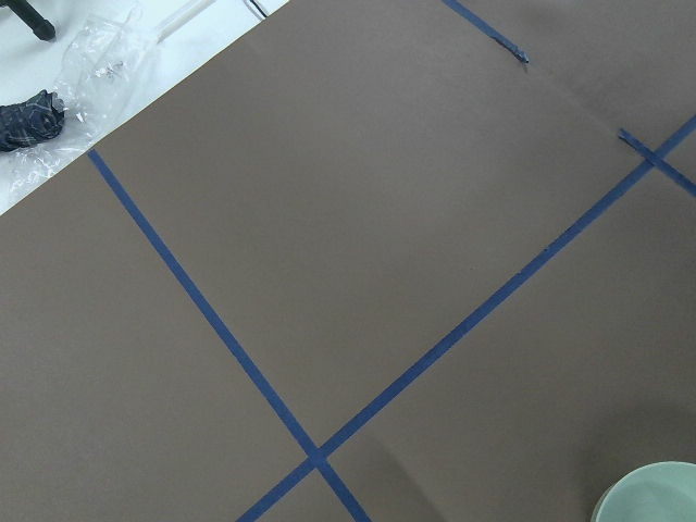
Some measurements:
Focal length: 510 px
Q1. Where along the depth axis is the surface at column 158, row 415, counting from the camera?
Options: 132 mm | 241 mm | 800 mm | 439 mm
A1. 439 mm

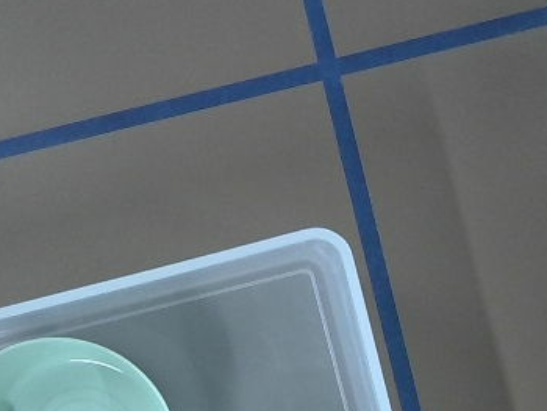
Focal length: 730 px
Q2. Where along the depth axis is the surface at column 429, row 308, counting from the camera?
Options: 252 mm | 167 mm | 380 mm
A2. 380 mm

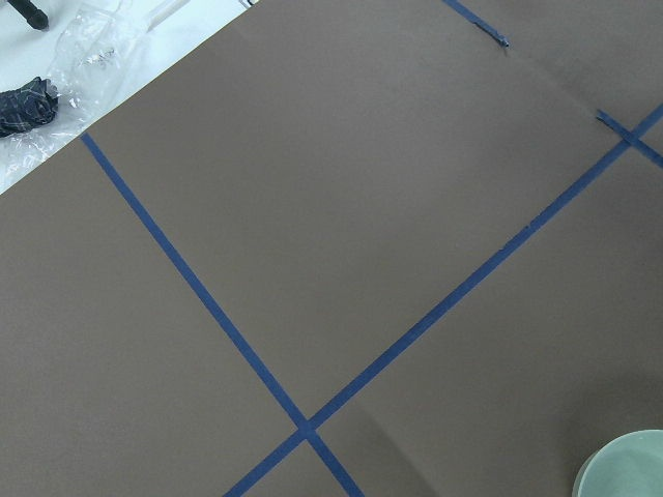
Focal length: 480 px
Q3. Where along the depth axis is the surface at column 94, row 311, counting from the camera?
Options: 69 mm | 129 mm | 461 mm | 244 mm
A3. 461 mm

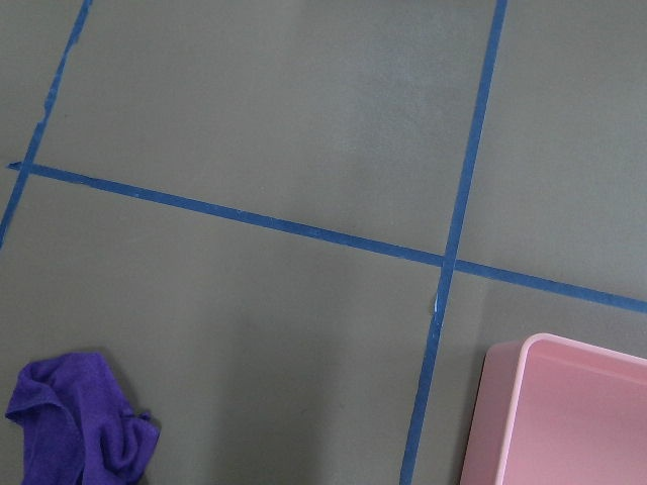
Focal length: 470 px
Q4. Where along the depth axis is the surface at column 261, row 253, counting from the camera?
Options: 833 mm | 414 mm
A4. 414 mm

